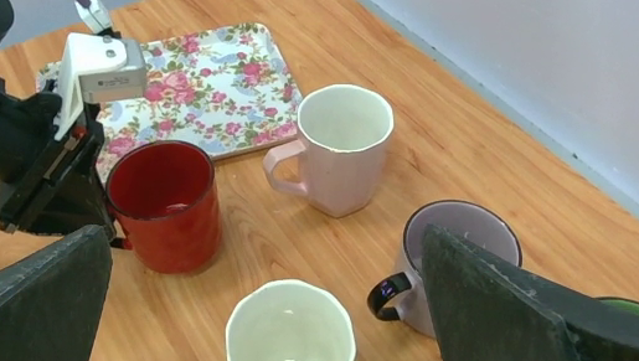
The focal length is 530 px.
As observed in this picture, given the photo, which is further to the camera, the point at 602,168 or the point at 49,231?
the point at 602,168

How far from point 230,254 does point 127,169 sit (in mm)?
127

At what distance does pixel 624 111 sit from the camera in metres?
0.551

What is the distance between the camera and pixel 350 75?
0.668 m

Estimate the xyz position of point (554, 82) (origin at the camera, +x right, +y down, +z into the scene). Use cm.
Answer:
(25.3, -10.6, 60.3)

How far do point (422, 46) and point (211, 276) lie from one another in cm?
43.6

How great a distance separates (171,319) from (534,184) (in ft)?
1.276

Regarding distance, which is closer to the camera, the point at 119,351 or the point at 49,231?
the point at 49,231

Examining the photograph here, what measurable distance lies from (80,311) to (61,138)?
0.790 ft

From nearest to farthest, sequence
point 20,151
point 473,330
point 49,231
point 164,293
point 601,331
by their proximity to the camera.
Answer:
point 601,331 → point 473,330 → point 20,151 → point 49,231 → point 164,293

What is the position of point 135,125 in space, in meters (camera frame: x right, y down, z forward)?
(-0.211, -0.062, 0.592)

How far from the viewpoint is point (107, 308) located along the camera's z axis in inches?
18.02

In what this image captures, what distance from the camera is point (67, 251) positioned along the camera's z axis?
117 mm

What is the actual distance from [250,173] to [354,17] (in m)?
0.307

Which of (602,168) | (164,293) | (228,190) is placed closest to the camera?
(164,293)

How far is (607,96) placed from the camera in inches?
22.06

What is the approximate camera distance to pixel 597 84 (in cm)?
56.4

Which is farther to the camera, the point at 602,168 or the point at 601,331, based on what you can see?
the point at 602,168

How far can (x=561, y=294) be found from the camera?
0.325ft

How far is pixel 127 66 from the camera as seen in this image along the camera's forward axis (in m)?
0.322

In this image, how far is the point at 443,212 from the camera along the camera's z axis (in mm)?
446

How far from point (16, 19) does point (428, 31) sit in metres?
0.572

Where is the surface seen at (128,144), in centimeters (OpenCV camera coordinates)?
(-21.3, -4.0, 57.4)
